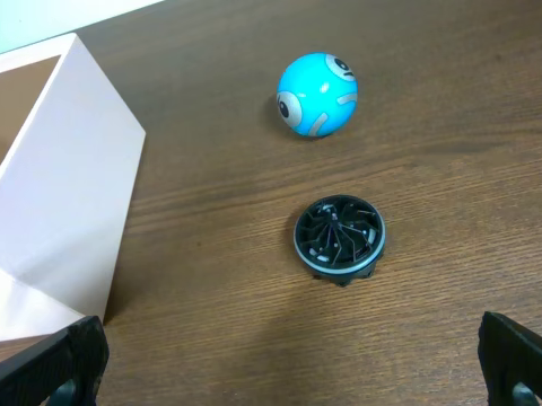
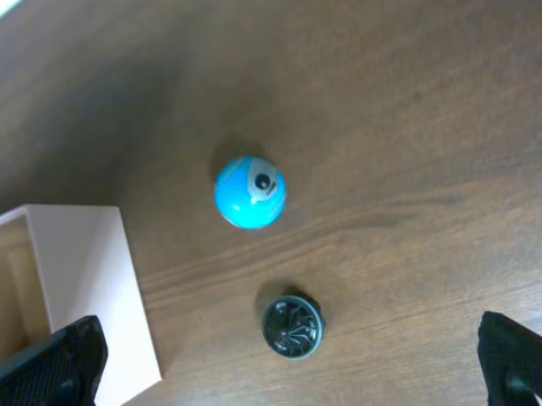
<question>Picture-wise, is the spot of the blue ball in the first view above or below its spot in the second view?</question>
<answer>above</answer>
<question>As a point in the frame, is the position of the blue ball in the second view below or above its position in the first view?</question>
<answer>below</answer>
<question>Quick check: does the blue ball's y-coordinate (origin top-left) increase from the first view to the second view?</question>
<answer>yes</answer>
